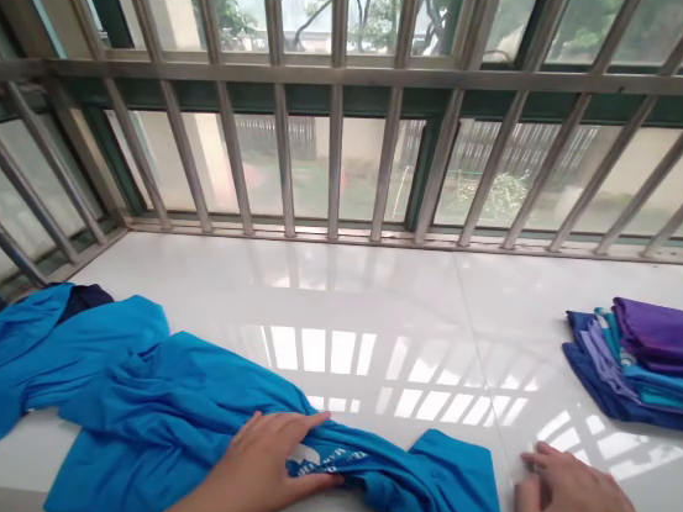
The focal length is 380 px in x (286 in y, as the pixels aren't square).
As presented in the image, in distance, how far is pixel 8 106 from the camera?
642 millimetres

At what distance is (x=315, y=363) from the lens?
1.393 m

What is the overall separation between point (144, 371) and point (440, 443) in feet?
1.337

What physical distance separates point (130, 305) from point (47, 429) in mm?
270

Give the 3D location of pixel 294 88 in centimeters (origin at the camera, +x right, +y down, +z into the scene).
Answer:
(-8.2, -37.6, 69.7)

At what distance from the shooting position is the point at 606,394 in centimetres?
51.2

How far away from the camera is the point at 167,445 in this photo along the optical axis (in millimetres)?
419

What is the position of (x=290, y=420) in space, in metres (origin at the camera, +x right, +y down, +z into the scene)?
(-0.058, 0.248, 0.412)

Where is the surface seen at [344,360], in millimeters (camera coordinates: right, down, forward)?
(12, 509, 1356)

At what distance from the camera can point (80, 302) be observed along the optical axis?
0.638 m

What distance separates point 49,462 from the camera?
41.3cm

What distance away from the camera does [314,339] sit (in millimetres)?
1276

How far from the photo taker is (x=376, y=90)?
710mm

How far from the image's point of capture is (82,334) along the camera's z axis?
1.884 feet
